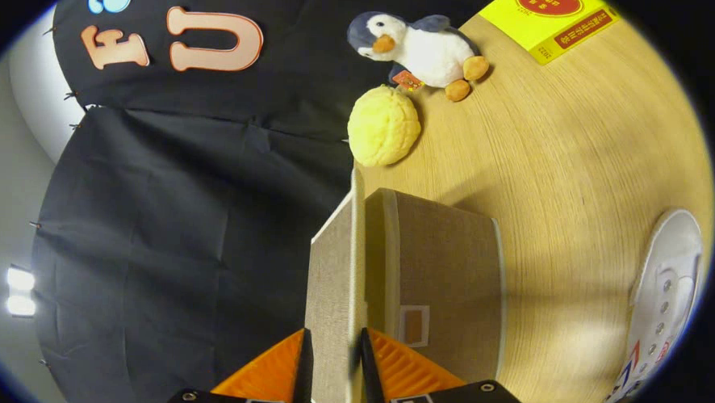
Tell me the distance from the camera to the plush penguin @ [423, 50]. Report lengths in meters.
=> The camera is 0.36 meters from the plush penguin @ [423, 50].
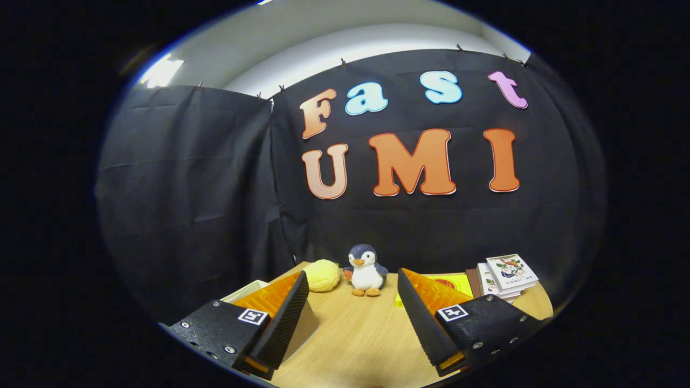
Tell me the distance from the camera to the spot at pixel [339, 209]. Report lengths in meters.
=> The camera is 0.90 meters from the spot at pixel [339, 209].
